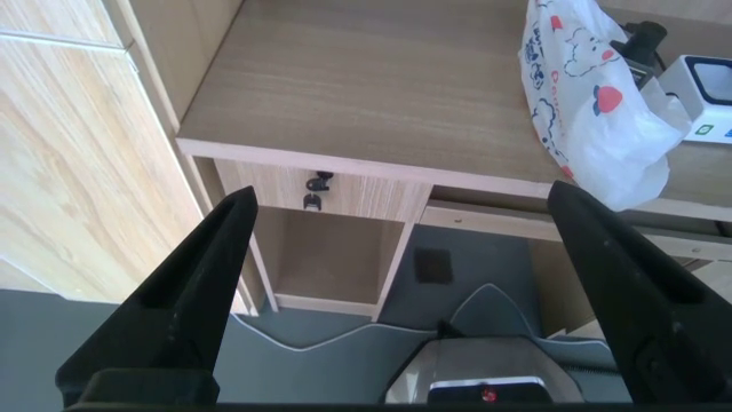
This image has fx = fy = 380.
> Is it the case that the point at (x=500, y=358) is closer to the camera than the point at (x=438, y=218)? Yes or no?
No
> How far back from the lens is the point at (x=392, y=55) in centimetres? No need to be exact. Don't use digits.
Fifty-seven centimetres
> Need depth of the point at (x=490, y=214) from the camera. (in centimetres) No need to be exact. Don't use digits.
Fifty-five centimetres
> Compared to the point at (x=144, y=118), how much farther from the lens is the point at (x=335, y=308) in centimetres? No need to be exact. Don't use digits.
Fifty-nine centimetres
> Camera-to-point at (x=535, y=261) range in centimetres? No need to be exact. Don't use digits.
One hundred eighteen centimetres
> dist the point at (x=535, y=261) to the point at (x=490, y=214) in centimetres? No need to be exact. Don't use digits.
Seventy-four centimetres
